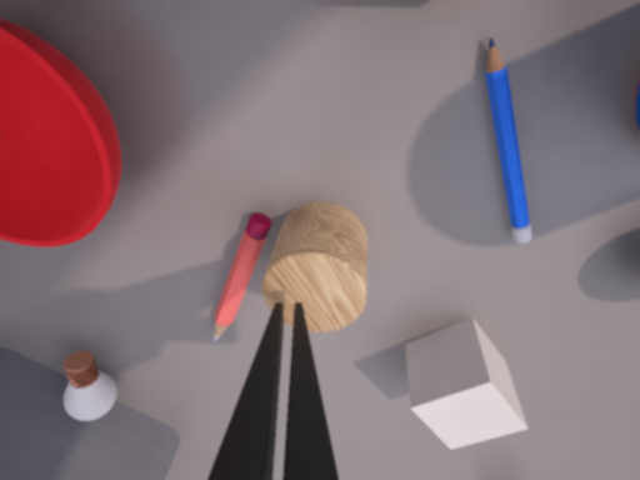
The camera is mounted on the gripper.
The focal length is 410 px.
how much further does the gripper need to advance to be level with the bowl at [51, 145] 6.2 cm
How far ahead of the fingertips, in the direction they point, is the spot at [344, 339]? 5.1 cm
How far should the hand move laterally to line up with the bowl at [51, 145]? 10.8 cm left
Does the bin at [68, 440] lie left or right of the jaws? left
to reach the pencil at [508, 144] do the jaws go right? yes
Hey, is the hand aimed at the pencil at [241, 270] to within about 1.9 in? yes
